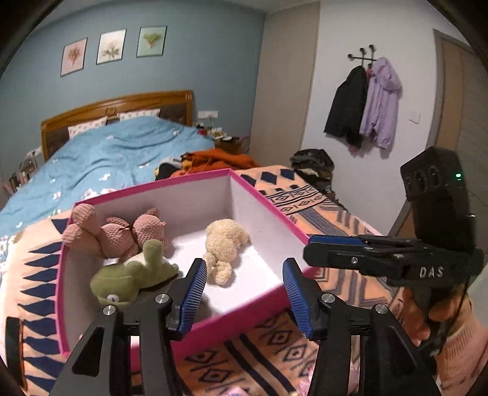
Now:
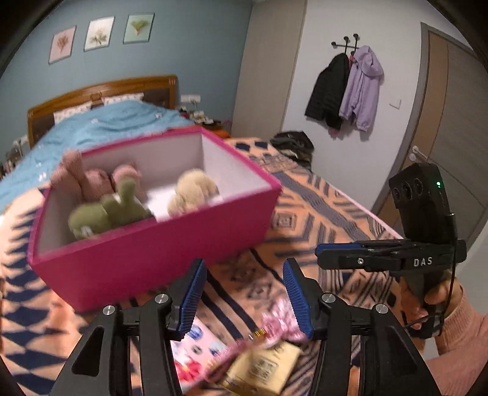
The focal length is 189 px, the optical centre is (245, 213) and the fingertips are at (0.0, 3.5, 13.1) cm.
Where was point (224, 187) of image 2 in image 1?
[257, 239]
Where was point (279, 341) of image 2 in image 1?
out of view
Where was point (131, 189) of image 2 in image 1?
[157, 252]
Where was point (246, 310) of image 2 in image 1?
[282, 371]
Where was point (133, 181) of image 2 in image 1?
[159, 242]
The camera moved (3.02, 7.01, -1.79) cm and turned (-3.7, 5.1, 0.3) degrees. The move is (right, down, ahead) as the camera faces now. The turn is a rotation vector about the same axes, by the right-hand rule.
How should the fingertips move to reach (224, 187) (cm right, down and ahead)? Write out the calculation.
In image 1: (257, 239)
Lens distortion: small
Corrected for the turn = (257, 239) rotated by (3.7, -5.1, -0.3) degrees = (240, 227)
Parallax in y = 227 - 187 = 40 px
Pixels from centre = 227 - 213 = 14 px
Depth = (focal length × move down - pixels from centre × move ahead) / parallax = (189 × 7.01 - 14 × (-1.79)) / 40 = (1324.89 - (-25.06)) / 40 = 1349.95 / 40 = 33.7 cm
Right of the camera = (x - centre x) × depth / focal length = (224 - 245) × 33.7 / 189 = -3.7 cm
Down from the camera = (y - centre y) × depth / focal length = (187 - 213) × 33.7 / 189 = -4.6 cm
Offset = (right, down, depth) - fingertips = (-3.7, -4.6, 33.7) - (0.0, 3.5, 13.1) = (-3.7, -8.1, 20.6) cm
Would the fingertips close on that exact spot? no
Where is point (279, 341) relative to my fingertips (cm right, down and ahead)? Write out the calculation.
In image 1: out of view, so can't triangulate
Depth by eye ≈ 15.7 cm
Right of the camera ≈ 3.5 cm
Down from the camera ≈ 12.9 cm
Offset = (right, down, depth) - fingertips = (3.5, 12.9, 15.7) - (0.0, 3.5, 13.1) = (3.5, 9.4, 2.6) cm
Would the fingertips close on that exact spot? no
